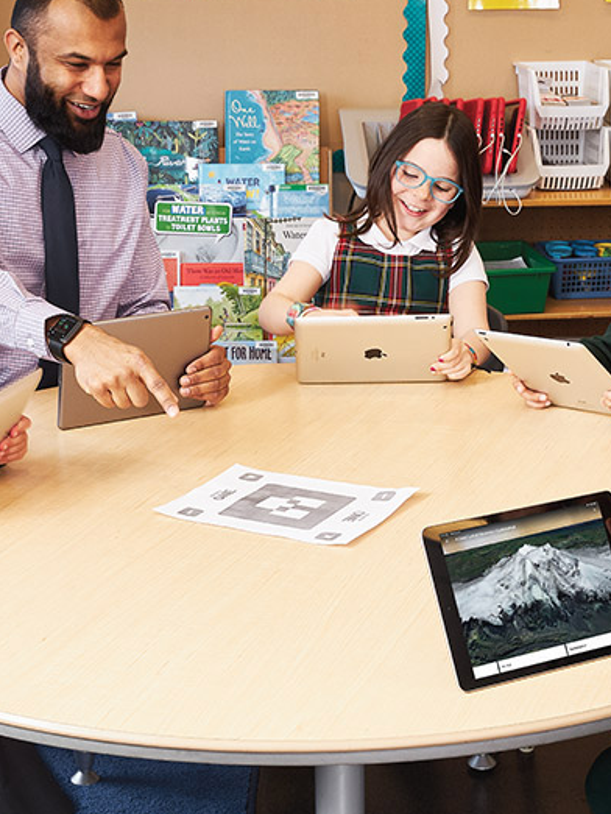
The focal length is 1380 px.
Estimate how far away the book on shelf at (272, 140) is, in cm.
394.7
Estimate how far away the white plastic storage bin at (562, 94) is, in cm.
394.7
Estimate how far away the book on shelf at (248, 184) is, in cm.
386.9
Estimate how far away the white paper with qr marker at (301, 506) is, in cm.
180.8
